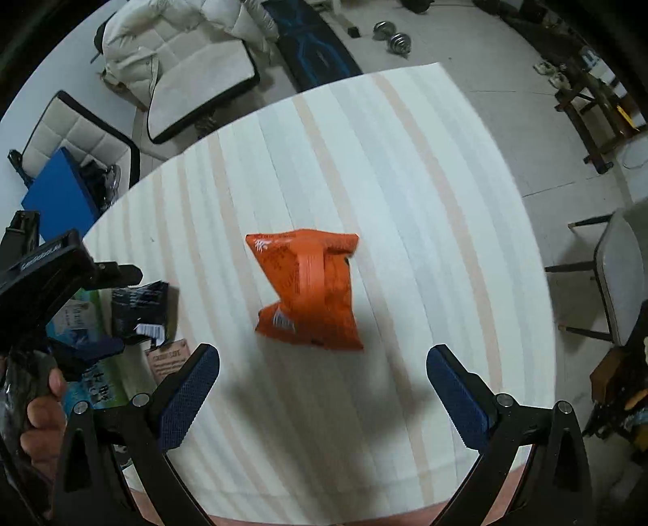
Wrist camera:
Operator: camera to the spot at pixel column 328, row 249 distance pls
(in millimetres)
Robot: around 160 millimetres
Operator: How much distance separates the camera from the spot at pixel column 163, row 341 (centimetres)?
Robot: around 20.4 centimetres
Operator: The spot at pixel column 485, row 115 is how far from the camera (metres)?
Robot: around 0.817 metres
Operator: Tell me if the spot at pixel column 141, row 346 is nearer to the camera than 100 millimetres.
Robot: no
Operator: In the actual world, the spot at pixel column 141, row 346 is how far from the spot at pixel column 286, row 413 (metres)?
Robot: around 0.181 metres
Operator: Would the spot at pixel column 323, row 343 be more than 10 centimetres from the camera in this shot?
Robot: yes
